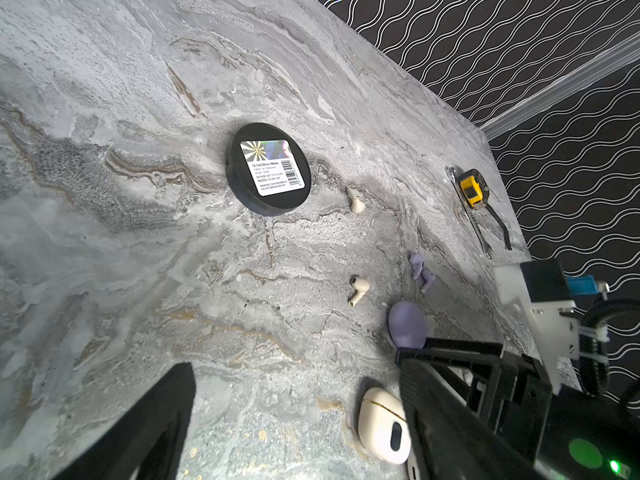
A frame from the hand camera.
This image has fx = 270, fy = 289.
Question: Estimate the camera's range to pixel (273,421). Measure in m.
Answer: The camera is 0.197 m from pixel (273,421).

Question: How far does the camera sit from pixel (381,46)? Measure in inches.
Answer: About 22.7 in from the camera.

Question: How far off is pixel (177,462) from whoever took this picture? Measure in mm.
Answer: 85 mm, roughly.

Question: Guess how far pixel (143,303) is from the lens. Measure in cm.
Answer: Roughly 16.5 cm.

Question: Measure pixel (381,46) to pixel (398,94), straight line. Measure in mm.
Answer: Roughly 140 mm in a straight line.

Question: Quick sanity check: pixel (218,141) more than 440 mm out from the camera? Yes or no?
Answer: no

